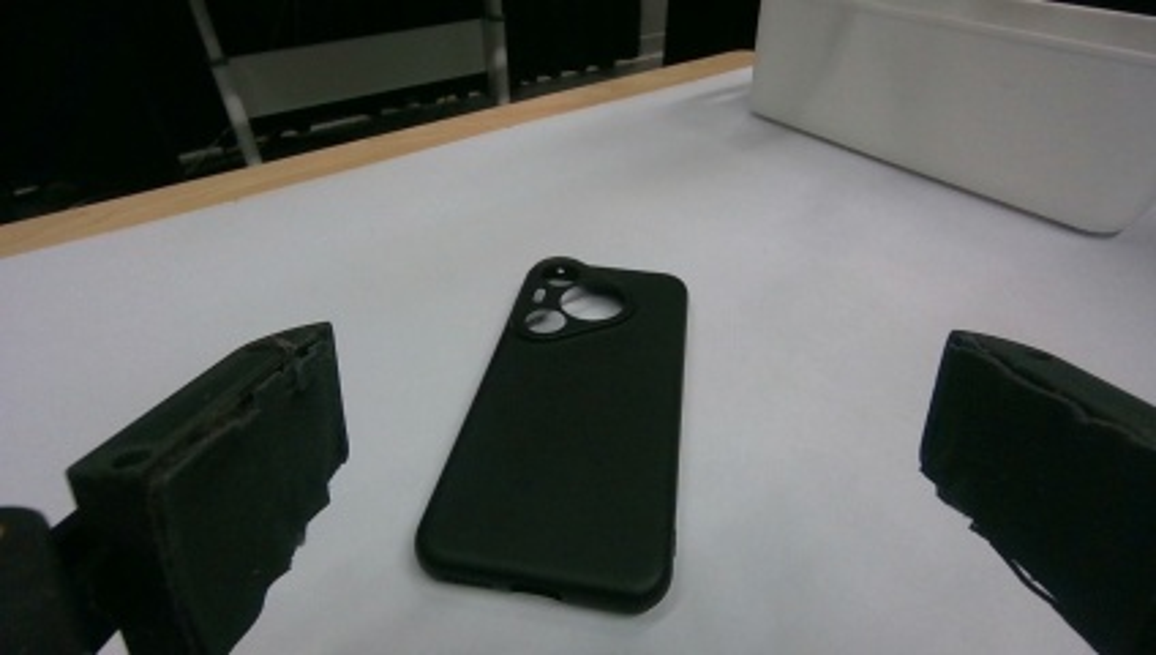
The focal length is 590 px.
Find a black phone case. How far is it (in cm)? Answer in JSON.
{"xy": [546, 522], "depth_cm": 18.0}
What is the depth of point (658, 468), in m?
0.196
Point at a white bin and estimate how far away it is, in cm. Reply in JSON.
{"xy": [988, 91], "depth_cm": 33.9}
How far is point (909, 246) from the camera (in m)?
0.325
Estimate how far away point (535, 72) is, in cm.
241.1
